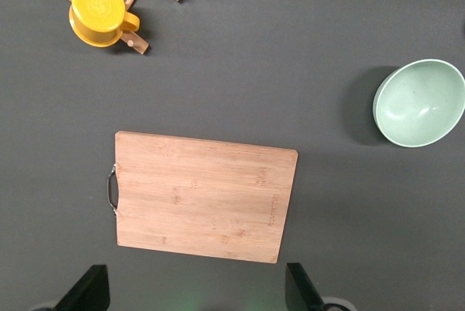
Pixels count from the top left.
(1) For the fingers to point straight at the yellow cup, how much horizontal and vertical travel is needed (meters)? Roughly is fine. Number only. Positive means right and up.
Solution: (-0.15, +0.24)
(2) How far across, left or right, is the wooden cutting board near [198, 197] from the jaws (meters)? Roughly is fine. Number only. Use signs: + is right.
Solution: -0.03
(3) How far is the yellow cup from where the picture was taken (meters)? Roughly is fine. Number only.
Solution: 0.40
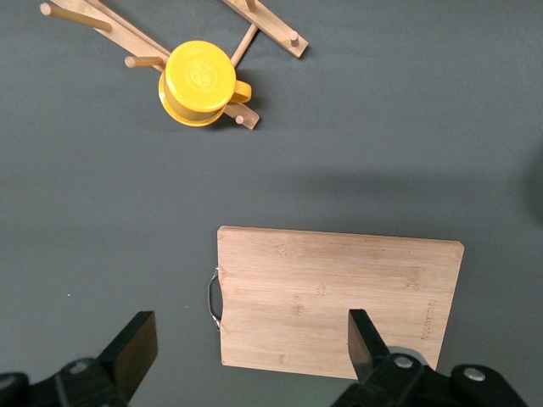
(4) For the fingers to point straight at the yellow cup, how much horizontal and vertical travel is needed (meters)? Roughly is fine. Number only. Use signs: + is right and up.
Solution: (-0.06, +0.17)
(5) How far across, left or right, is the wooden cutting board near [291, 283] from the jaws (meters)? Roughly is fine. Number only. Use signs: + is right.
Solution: +0.03
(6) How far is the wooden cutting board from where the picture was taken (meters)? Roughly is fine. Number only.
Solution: 0.47
